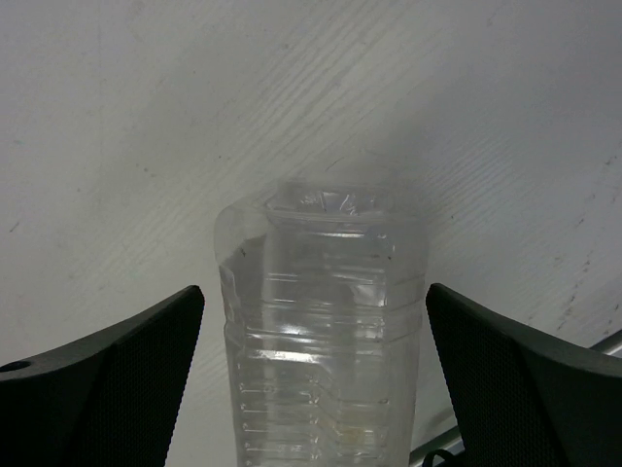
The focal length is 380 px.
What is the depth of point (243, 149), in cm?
20.3
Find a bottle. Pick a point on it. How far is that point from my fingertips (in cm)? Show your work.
Where the fingertips would meet: pixel (315, 285), depth ≈ 14.9 cm
Bottle: pixel (323, 262), depth ≈ 20.7 cm
Forward = object depth - fingertip depth = 20.7 - 14.9 = 5.8 cm
Right of the fingertips ≈ 0.4 cm
Down from the fingertips ≈ -0.6 cm
Total distance = sqrt(forward^2 + right^2 + down^2) = sqrt(5.8^2 + 0.4^2 + (-0.6)^2) = 5.8 cm
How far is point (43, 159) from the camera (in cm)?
21.5
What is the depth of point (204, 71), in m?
0.194
